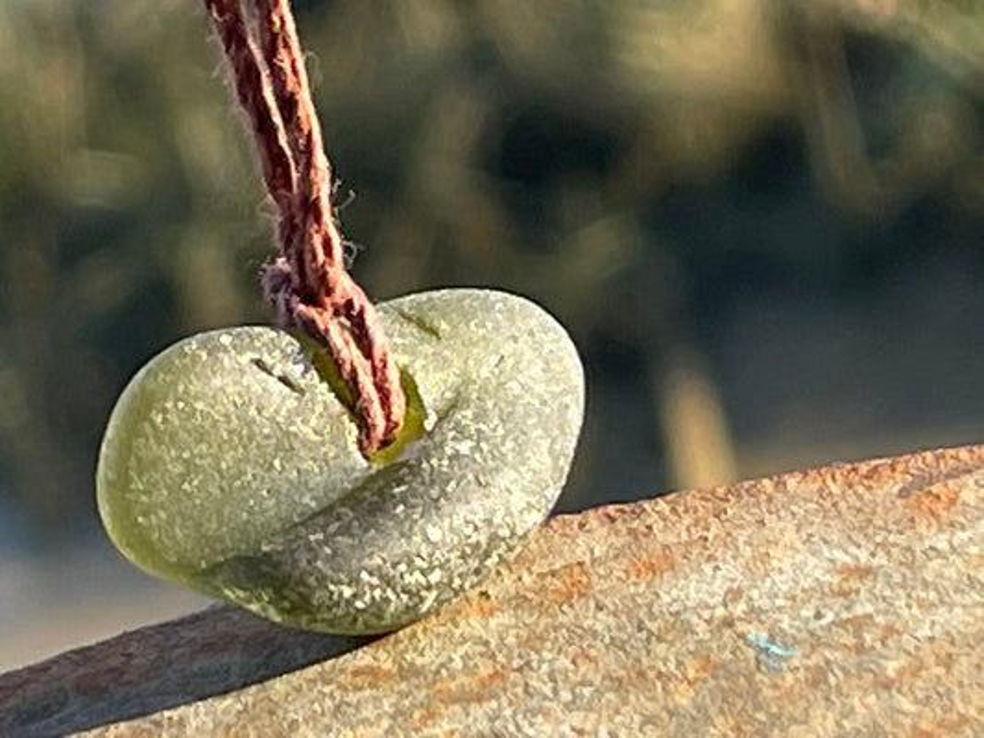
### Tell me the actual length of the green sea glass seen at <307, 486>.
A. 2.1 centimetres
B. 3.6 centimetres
A

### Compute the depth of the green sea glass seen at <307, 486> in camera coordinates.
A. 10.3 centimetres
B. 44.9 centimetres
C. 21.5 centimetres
A

